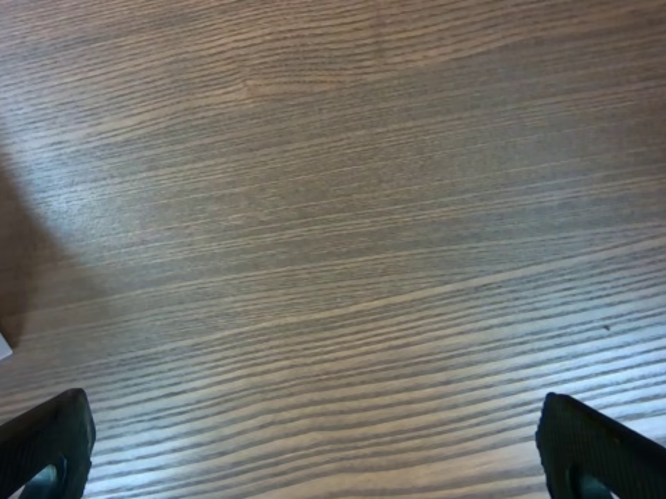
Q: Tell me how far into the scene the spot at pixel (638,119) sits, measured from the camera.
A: 24.9 cm.
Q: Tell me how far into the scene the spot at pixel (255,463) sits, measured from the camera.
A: 26.8 cm.
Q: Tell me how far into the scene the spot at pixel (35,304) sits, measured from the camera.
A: 25.1 cm.
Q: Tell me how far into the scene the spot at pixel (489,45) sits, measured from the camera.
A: 24.1 cm.
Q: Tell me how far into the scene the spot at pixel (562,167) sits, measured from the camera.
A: 25.1 cm.
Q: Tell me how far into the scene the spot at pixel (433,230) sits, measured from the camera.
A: 25.3 cm.
